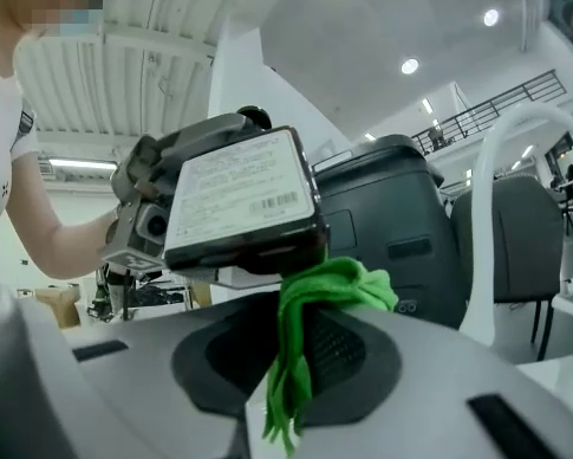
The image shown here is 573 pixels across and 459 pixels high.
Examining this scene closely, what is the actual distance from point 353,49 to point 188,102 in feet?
12.512

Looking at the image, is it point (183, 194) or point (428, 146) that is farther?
point (428, 146)

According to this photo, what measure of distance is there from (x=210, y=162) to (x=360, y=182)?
51.7cm

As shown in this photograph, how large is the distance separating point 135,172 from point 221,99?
640mm

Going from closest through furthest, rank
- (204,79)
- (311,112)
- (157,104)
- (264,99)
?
(264,99) → (204,79) → (157,104) → (311,112)

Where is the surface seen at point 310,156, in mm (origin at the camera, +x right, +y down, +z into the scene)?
(283, -877, 2023)

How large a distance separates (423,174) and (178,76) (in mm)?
2222

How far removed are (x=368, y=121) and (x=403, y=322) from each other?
6400 millimetres

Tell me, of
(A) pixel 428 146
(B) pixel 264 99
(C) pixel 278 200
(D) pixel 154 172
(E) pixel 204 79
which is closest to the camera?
(C) pixel 278 200

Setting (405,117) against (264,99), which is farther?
(405,117)

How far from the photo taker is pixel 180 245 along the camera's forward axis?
0.061 metres

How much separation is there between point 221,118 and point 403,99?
635.0cm

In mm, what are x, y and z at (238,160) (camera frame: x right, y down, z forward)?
(-21, -30, 73)

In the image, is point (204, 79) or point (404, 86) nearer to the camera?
point (204, 79)

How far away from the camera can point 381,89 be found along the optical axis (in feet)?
11.915

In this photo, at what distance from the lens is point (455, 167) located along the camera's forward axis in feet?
11.447

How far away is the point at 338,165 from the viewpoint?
497 millimetres

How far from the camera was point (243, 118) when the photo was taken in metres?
0.117

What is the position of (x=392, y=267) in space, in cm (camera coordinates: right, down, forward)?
(29.3, 11.3, 44.9)

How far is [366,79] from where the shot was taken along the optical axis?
134.58 inches

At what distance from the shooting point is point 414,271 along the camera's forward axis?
1.366 feet

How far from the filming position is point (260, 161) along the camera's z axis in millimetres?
69

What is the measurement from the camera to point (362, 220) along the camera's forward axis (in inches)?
19.96
